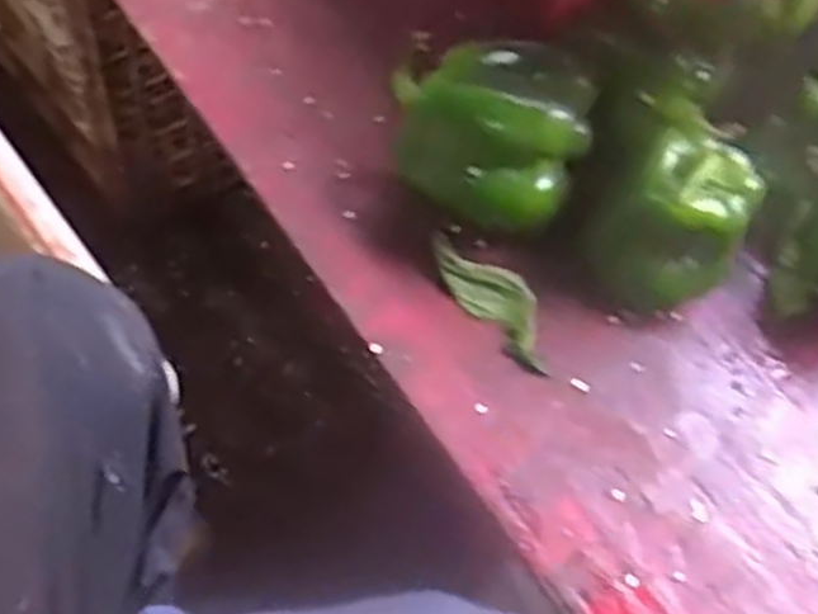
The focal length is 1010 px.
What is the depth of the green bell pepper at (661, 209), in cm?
50.7
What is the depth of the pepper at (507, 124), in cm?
52.8
